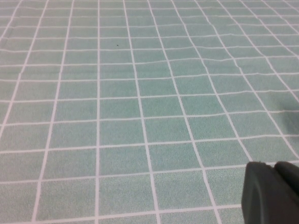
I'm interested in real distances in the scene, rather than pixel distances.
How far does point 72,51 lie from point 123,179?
227mm

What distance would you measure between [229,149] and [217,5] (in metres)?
0.357

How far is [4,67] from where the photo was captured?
1.245 ft

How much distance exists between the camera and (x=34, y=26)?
1.543ft

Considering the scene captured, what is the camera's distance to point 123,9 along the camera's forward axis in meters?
0.531

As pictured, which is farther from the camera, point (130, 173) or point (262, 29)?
point (262, 29)

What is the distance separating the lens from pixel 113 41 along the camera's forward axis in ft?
1.440

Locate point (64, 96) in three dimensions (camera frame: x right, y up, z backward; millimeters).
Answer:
(-92, 17, -336)

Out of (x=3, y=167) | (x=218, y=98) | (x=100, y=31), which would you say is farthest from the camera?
(x=100, y=31)

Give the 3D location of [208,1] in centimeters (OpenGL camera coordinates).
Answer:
(10.7, 19.9, -56.3)

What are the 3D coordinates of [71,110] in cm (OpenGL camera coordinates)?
(-8.0, 0.2, -31.7)

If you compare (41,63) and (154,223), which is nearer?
(154,223)

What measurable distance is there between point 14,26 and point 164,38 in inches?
8.82

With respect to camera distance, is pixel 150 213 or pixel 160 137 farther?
pixel 160 137

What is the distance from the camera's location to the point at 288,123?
0.996 ft

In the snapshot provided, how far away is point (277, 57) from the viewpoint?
40.7 centimetres

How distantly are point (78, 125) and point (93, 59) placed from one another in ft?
0.422

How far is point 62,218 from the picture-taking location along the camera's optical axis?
22.2 centimetres

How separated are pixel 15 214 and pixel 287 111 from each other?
267mm

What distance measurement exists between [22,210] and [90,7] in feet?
1.300

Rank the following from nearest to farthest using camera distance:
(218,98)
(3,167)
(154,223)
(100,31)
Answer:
(154,223) → (3,167) → (218,98) → (100,31)

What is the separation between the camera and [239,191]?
0.242 meters

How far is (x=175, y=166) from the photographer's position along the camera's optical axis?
25.9 cm
